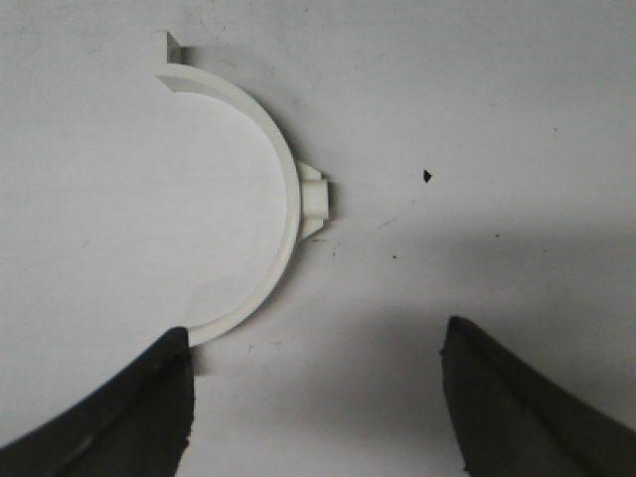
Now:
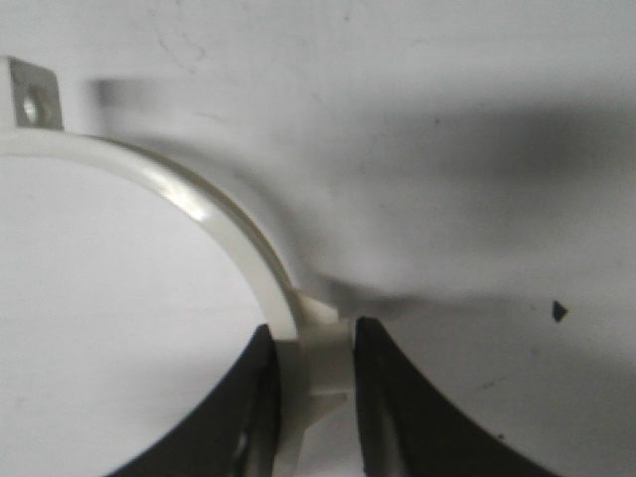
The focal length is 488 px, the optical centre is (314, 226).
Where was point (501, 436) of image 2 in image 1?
[394, 257]
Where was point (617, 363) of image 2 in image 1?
[462, 206]
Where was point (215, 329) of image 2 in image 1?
[223, 188]
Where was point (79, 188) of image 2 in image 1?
[147, 102]
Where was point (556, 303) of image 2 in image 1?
[425, 171]
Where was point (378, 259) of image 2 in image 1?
[321, 145]
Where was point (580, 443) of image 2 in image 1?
[443, 257]
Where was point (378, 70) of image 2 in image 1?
[322, 38]
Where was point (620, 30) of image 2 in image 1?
[454, 18]
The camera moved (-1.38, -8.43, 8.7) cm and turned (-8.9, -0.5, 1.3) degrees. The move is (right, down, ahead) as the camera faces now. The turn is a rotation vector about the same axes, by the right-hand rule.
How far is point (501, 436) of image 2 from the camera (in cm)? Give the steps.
Same point in image 1: (394, 257)
Lens distortion: small
With the camera's turn undone = (394, 257) rotated by (8.9, 0.5, -1.3) degrees = (398, 179)
Disparity in y = 179 − 436 = -257 px
Pixels from centre = 179 − 226 = -47 px
Depth = (focal length × move down − pixels from centre × move ahead) / disparity = (488 × (-8.43) − (-47) × 8.7) / (-257) = (-4113.84 − (-408.9)) / (-257) = -3704.94 / (-257) = 14.4 cm
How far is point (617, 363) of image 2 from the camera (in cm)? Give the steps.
Same point in image 1: (462, 206)
Lens distortion: small
With the camera's turn undone = (462, 206) rotated by (8.9, 0.5, -1.3) degrees = (468, 125)
Disparity in y = 125 − 363 = -238 px
Pixels from centre = 125 − 226 = -101 px
Depth = (focal length × move down − pixels from centre × move ahead) / disparity = (488 × (-8.43) − (-101) × 8.7) / (-238) = (-4113.84 − (-878.7)) / (-238) = -3235.14 / (-238) = 13.6 cm
